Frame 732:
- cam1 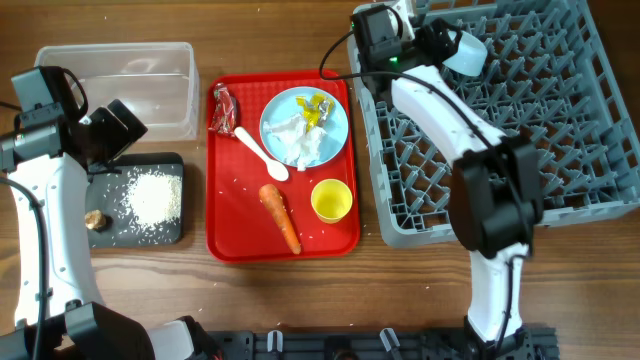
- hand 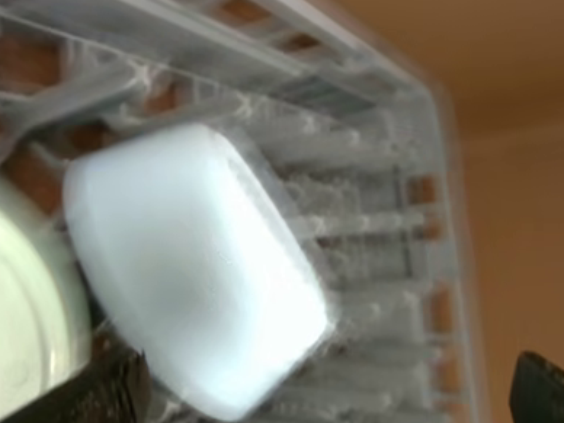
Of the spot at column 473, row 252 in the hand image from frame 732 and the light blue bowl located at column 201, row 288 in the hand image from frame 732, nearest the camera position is the light blue bowl located at column 201, row 288 in the hand image from frame 732.
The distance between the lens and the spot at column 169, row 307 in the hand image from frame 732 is 14.4 cm.
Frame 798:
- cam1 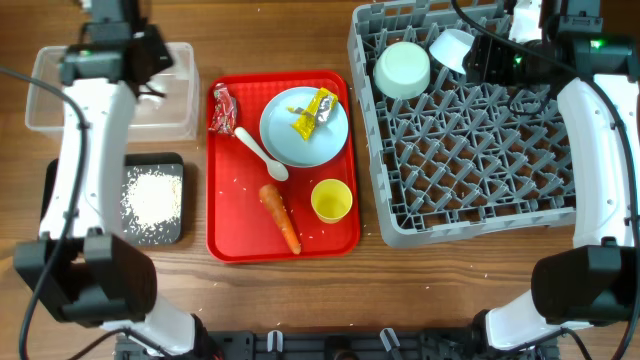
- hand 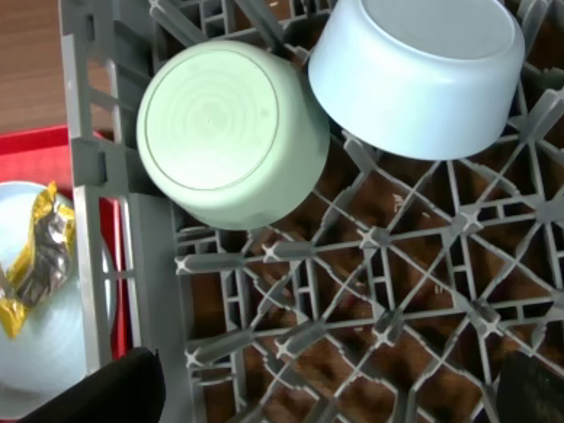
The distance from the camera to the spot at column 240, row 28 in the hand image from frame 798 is 36.3 cm.
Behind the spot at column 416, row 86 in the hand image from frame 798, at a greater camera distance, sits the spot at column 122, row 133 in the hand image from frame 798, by 11.0 cm.
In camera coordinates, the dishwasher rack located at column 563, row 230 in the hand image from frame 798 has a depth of 27.8 cm.
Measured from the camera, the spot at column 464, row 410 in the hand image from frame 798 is 29.8 cm away.
